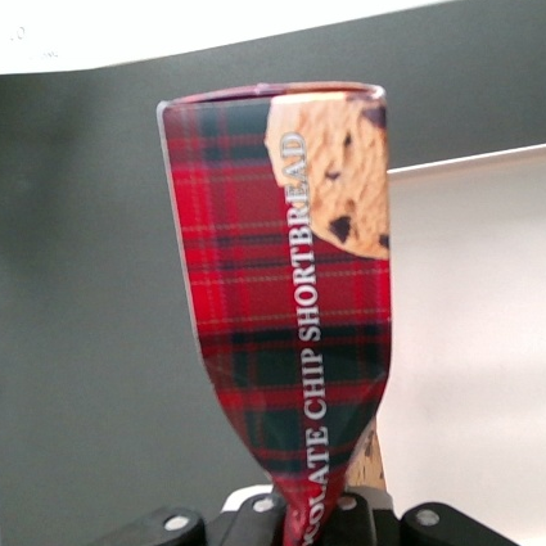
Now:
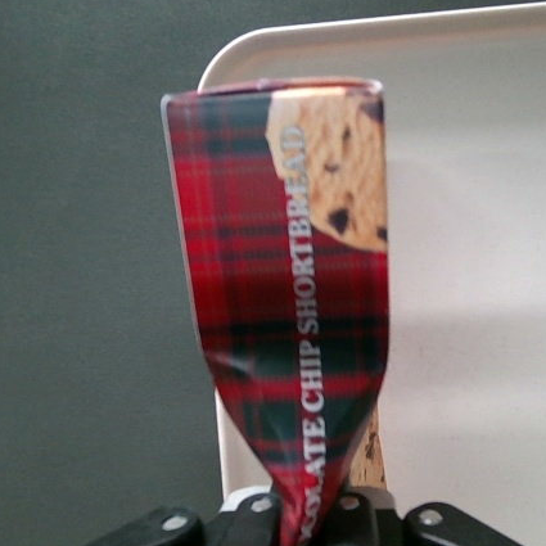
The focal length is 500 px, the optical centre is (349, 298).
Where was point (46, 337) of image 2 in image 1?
[168, 370]
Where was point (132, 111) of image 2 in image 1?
hidden
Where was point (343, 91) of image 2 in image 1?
moved
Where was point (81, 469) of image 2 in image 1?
[193, 455]
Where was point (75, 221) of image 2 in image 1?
[184, 296]
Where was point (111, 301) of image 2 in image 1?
hidden
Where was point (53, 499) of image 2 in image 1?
[176, 476]
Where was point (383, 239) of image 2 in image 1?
moved
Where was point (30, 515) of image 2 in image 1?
[162, 487]
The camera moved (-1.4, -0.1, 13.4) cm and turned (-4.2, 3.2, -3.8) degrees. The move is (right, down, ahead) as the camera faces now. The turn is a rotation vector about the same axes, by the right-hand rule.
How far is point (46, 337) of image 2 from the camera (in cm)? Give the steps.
Match in image 1: (168, 370)
Lens distortion: small
Corrected for the turn = (168, 370) rotated by (4.2, -3.2, 3.8) degrees = (134, 321)
Parallax in x = 134 − 46 = 88 px
Pixels from centre = 134 − 349 = -215 px
Depth = (focal length × move right − pixels from centre × move ahead) / parallax = (500 × (-1.4) − (-215) × 13.4) / 88 = (-700 − (-2881)) / 88 = 2181 / 88 = 24.8 cm
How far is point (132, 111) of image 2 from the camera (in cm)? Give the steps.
Match in image 1: hidden, so can't triangulate
Depth ≈ 23.7 cm
